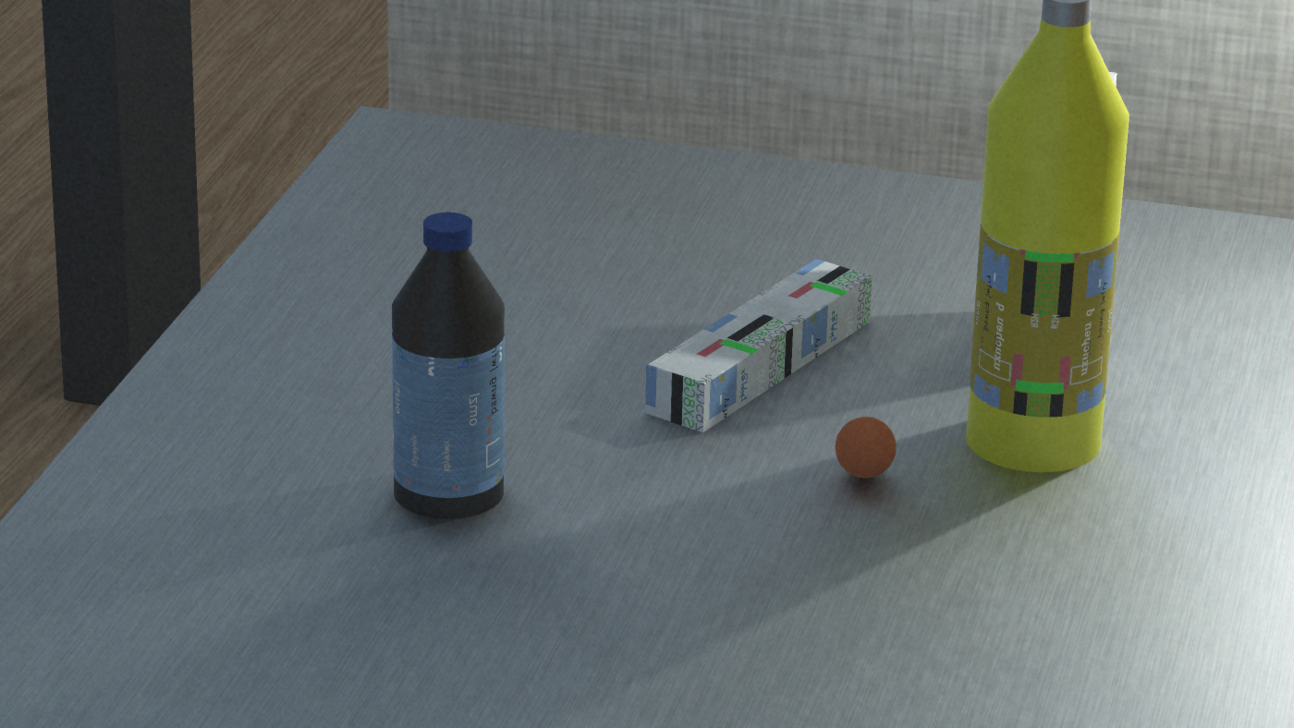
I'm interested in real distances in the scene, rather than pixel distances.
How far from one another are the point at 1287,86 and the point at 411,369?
85.9 centimetres

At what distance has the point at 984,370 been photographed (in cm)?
237.1

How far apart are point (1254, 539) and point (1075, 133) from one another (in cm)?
27.8

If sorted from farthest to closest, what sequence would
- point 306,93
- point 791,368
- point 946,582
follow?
point 306,93
point 791,368
point 946,582

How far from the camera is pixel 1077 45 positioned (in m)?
2.28

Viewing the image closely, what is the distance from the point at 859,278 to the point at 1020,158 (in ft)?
0.92

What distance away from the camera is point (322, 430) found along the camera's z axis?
7.911ft

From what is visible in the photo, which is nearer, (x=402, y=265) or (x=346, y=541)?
(x=346, y=541)

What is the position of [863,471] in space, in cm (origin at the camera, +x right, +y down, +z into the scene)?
(13.8, 6.8, 235.2)

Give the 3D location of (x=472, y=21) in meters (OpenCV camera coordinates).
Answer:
(-0.140, -0.274, 2.962)

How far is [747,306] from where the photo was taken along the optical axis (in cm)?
250.7

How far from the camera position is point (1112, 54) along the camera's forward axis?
9.305 feet

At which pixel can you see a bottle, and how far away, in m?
(1047, 251), 2.310 m

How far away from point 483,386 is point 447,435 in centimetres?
3.8

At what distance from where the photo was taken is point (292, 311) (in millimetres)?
2568

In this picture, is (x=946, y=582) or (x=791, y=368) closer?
(x=946, y=582)

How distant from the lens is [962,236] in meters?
2.71

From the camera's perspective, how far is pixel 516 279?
262.3cm
